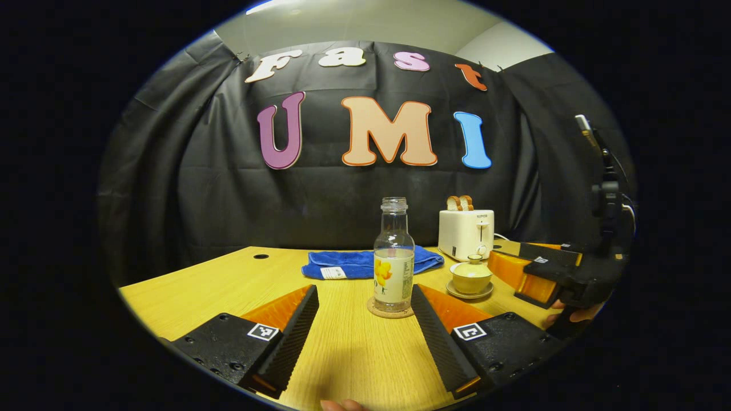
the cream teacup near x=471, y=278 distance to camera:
0.234 metres
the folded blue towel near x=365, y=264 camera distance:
0.431 metres
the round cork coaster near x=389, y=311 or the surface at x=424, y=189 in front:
the round cork coaster near x=389, y=311
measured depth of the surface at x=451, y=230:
0.485 metres
